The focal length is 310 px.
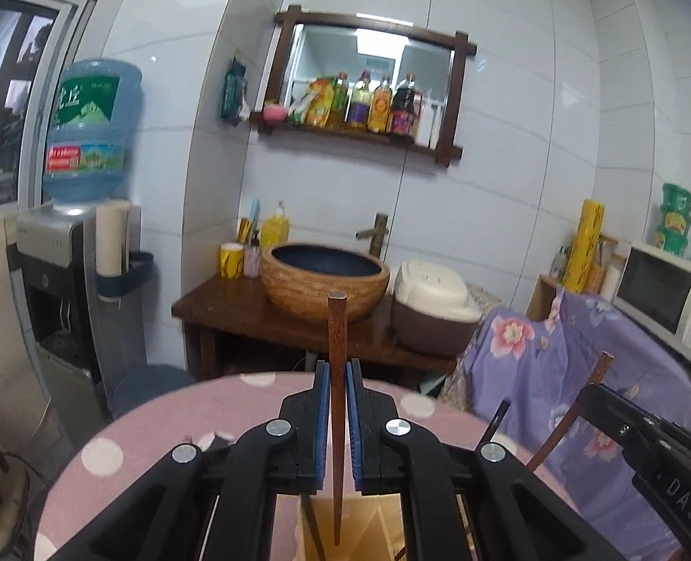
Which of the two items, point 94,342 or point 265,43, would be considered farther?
point 265,43

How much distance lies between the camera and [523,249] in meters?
1.131

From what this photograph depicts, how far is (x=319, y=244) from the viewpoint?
1.099 meters

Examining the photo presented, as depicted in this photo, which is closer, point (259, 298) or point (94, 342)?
point (94, 342)

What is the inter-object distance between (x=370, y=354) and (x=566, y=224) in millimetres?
1069

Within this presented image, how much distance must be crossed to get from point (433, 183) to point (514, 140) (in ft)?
1.339

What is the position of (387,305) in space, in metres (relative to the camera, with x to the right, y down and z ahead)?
(0.142, 0.084, 1.021)

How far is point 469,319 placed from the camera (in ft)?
2.308

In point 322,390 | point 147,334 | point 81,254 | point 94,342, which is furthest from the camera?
point 147,334

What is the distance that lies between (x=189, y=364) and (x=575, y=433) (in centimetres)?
127.2

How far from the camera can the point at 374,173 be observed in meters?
1.081

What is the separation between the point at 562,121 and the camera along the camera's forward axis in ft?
3.086

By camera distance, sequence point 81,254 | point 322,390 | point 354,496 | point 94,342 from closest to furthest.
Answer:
point 322,390, point 354,496, point 81,254, point 94,342

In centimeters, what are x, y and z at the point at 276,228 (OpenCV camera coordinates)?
(-25.0, -19.0, 108.2)

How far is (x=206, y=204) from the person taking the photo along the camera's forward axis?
86.8 centimetres

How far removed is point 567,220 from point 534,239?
210 mm

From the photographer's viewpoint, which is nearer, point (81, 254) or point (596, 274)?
point (81, 254)

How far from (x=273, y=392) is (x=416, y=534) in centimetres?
52.9

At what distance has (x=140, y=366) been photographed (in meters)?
0.841

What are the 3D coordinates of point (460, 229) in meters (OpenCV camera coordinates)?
(0.449, -0.201, 1.124)

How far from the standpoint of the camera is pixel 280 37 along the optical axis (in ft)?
2.937

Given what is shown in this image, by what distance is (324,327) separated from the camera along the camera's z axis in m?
0.811

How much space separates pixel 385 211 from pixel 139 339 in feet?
3.259
